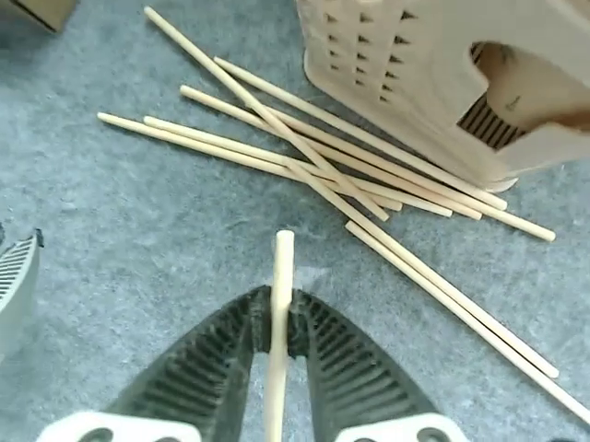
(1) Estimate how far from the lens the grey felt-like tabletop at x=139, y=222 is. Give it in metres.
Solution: Approximately 0.257 m.
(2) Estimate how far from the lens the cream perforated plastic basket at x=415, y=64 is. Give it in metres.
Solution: Approximately 0.160 m.
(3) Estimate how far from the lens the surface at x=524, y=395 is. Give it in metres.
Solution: Approximately 0.233 m.
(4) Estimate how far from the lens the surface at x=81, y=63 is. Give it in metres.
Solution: Approximately 0.265 m.
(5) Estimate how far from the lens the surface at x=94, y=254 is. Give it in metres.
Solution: Approximately 0.258 m.
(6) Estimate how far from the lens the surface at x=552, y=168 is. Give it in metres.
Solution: Approximately 0.238 m.
